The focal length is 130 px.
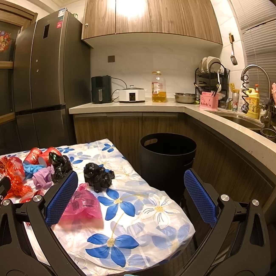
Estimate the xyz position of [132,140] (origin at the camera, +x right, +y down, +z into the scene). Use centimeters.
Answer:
(-5.0, 2.2, 108.2)

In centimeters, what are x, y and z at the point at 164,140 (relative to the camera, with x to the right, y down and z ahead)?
(12.5, 1.4, 59.2)

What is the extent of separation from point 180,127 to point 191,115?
0.787 ft

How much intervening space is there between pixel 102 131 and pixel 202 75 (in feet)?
4.13

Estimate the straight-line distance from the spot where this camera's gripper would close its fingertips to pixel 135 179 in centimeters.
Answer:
28.3

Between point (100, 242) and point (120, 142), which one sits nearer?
point (100, 242)

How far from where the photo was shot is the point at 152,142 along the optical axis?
598mm

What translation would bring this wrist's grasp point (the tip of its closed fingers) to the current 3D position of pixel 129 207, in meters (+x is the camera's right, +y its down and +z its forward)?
(-0.012, 0.135, 0.149)

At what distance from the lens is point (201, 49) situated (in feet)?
3.99

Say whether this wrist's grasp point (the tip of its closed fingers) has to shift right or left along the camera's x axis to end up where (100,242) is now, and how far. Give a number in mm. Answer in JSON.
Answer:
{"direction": "left", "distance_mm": 64}

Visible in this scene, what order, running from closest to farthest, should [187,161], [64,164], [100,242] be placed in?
1. [100,242]
2. [64,164]
3. [187,161]

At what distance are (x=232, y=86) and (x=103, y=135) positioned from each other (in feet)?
4.03

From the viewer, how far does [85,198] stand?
0.735 ft

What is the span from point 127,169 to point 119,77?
127.1 cm

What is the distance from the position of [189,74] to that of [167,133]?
1.19 m

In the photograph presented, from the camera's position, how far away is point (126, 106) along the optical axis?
3.209 feet

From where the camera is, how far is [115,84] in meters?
1.42

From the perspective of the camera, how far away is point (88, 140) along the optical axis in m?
1.10

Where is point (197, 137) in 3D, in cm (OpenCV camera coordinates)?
(38.1, -0.1, 76.7)

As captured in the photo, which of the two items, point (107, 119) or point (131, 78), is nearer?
point (107, 119)

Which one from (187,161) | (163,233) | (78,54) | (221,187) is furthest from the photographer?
(78,54)

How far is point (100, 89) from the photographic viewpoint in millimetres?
1198

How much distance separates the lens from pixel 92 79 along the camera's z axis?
1.20m

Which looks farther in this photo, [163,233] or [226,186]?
[226,186]

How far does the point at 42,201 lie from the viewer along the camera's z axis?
0.194 feet

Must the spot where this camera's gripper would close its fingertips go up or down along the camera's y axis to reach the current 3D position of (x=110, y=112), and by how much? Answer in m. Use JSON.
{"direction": "up", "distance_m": 0.236}

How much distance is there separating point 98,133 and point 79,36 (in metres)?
1.04
